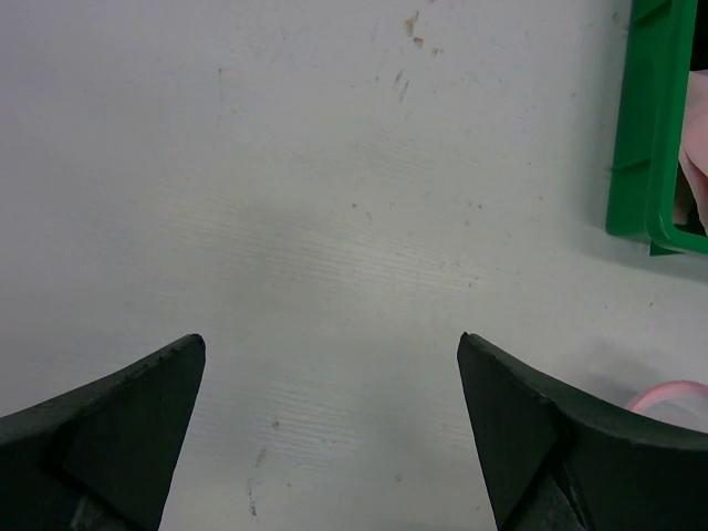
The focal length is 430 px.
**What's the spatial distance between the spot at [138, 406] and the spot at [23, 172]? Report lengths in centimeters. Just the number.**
23.2

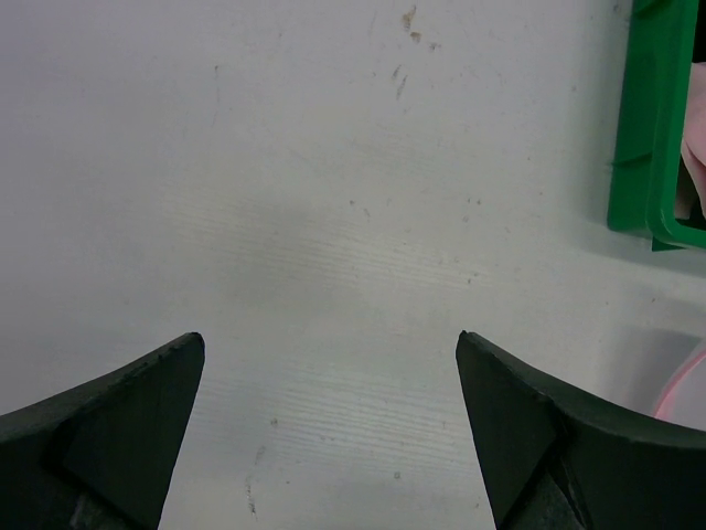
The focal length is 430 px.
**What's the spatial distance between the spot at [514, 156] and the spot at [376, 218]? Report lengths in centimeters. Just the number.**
12.0

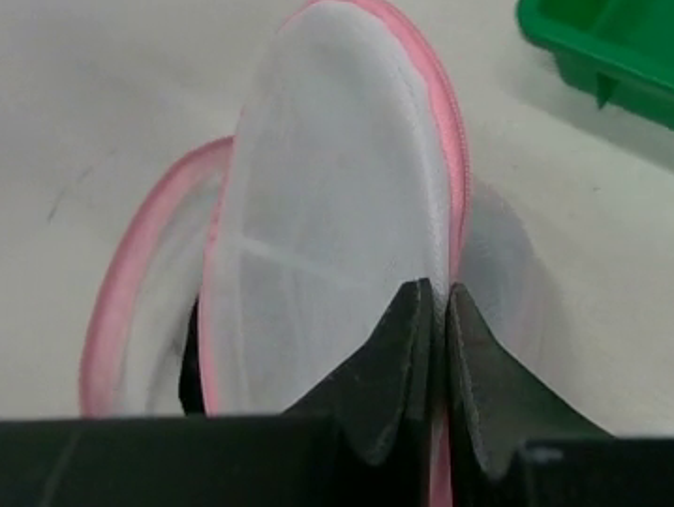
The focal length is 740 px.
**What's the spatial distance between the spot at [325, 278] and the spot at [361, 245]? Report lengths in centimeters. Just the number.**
2.0

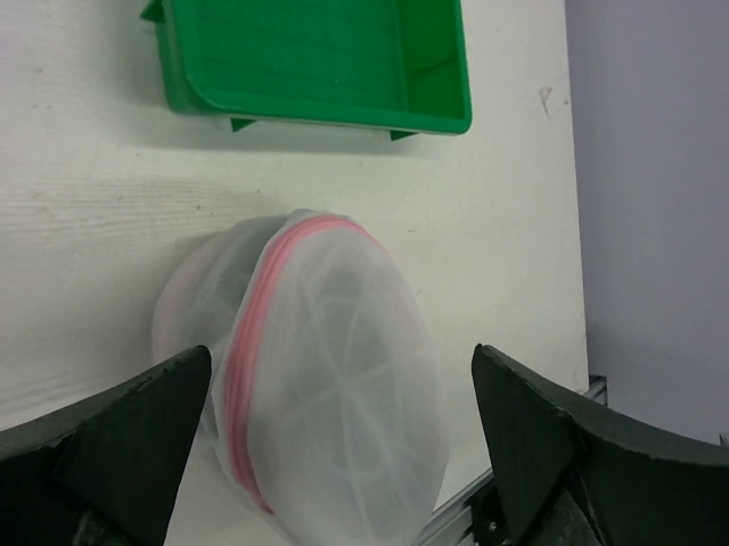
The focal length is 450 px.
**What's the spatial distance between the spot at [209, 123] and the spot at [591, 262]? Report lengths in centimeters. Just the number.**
65.4

